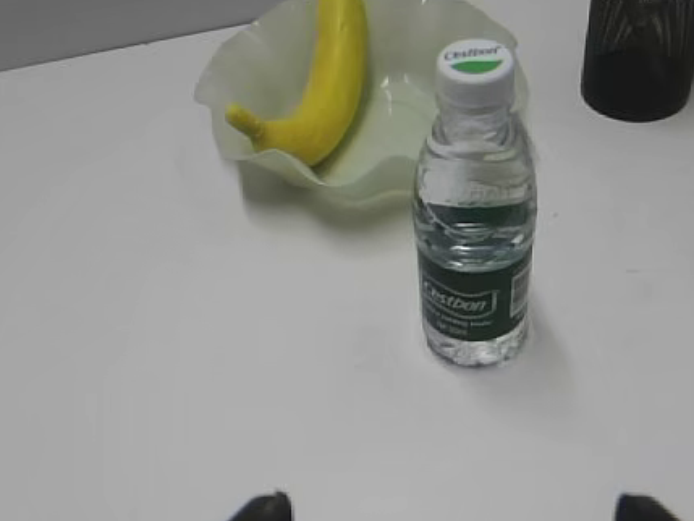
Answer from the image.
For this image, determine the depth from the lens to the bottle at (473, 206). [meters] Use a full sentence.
Seen from the camera, the bottle at (473, 206) lies at a depth of 0.346 m.

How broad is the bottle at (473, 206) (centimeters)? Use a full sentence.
The true width of the bottle at (473, 206) is 5.6 cm.

